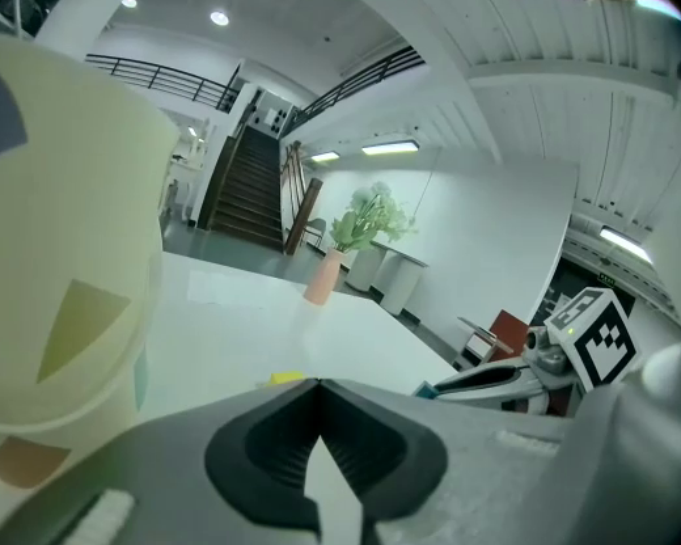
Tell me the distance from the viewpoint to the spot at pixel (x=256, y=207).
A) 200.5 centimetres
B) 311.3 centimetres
B
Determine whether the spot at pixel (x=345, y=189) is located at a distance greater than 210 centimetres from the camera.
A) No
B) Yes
B
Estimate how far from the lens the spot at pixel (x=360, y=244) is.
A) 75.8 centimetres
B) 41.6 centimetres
B
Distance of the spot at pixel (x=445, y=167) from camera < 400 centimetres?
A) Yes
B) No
A
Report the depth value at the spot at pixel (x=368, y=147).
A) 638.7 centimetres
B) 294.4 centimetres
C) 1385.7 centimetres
B
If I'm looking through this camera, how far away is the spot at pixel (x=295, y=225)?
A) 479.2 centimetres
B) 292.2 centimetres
B
